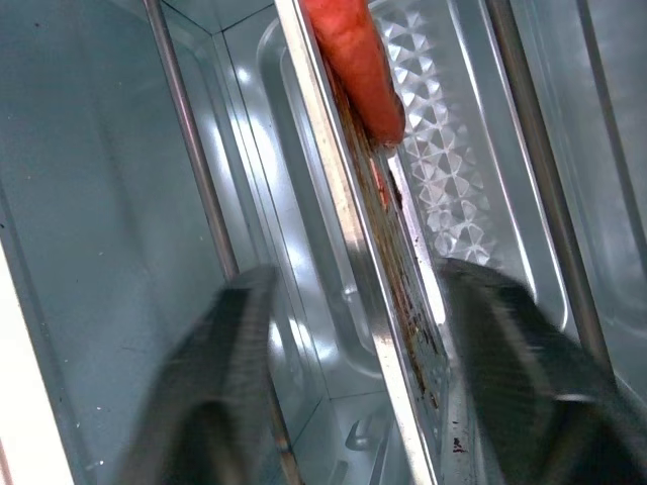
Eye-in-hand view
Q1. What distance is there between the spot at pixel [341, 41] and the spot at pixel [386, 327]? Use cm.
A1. 7.6

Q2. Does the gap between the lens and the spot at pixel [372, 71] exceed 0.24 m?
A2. no

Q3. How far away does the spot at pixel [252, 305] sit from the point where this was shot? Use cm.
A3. 8.3

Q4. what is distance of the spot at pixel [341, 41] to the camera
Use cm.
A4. 10.7

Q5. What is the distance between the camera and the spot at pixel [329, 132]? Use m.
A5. 0.098

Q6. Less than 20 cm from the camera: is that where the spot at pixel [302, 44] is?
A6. yes

